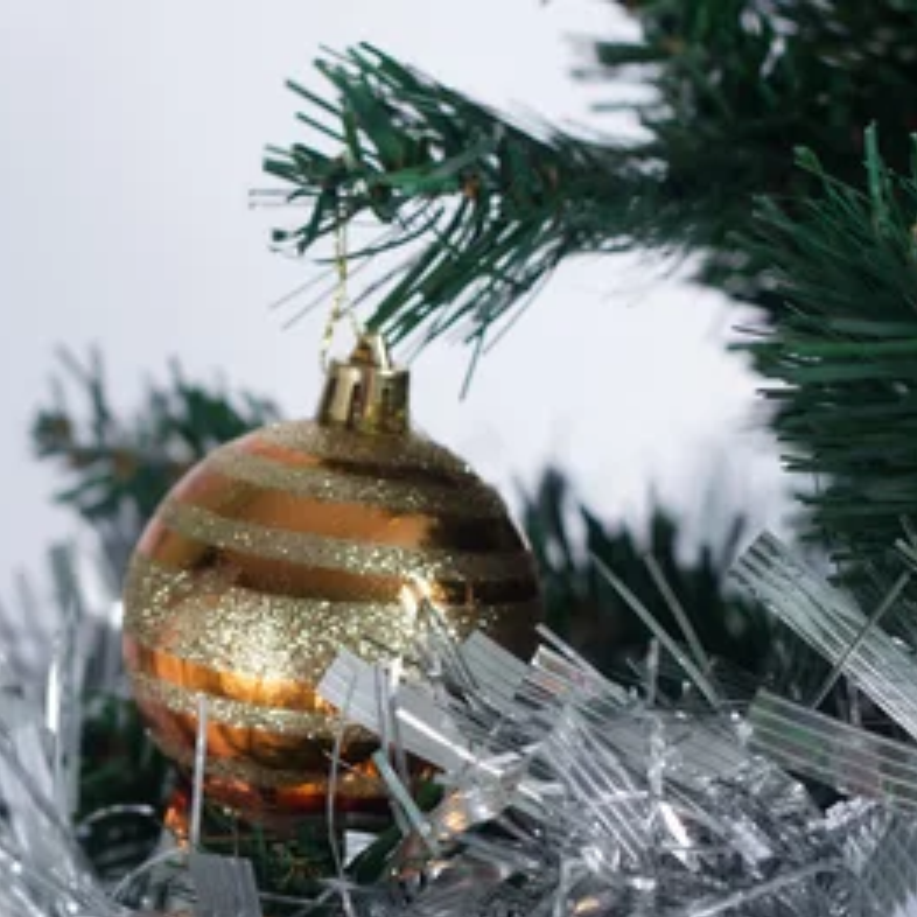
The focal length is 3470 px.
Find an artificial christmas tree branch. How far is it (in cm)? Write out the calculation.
Location: (460, 194)
Edges: (271, 152), (677, 243)
Span in pixels = sqrt((677 - 271)^2 + (243 - 152)^2) = 416 px
Physical span ≈ 6.2 cm
Depth = focal length * physical span / span in pixels = 3470 * 6.2 / 416 = 51.7 cm
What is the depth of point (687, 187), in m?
0.546
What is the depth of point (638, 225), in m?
0.536
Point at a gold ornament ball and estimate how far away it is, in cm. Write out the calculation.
Location: (313, 593)
Edges: (187, 775), (421, 435)
Span in pixels = sqrt((421 - 187)^2 + (775 - 435)^2) = 413 px
Physical span ≈ 6.0 cm
Depth = focal length * physical span / span in pixels = 3470 * 6.0 / 413 = 50.4 cm
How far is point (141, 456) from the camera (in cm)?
67.1
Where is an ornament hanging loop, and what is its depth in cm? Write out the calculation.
Location: (362, 369)
Edges: (337, 225), (376, 432)
Span in pixels = sqrt((376 - 337)^2 + (432 - 225)^2) = 211 px
Physical span ≈ 3.1 cm
Depth = focal length * physical span / span in pixels = 3470 * 3.1 / 211 = 51.0 cm
